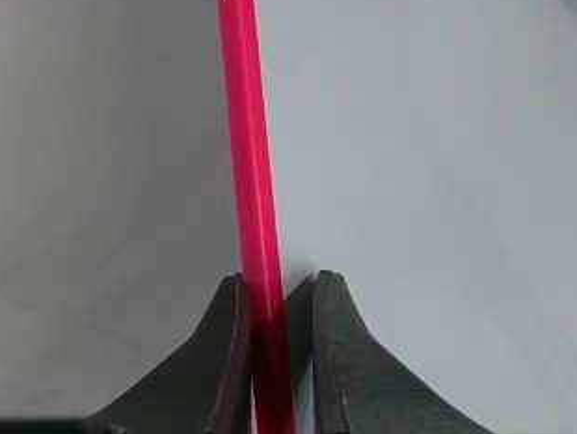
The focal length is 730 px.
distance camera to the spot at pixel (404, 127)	0.206 meters
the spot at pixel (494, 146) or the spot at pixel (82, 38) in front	the spot at pixel (494, 146)
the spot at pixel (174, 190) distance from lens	0.333 meters
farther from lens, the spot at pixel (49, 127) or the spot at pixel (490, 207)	the spot at pixel (49, 127)
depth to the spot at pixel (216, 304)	0.123 meters
